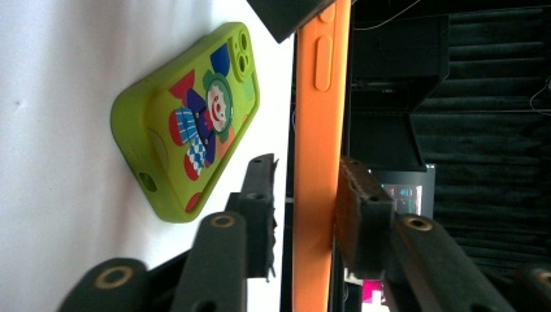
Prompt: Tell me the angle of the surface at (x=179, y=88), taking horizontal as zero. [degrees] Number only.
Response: 2

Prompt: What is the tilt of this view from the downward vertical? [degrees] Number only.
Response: 75

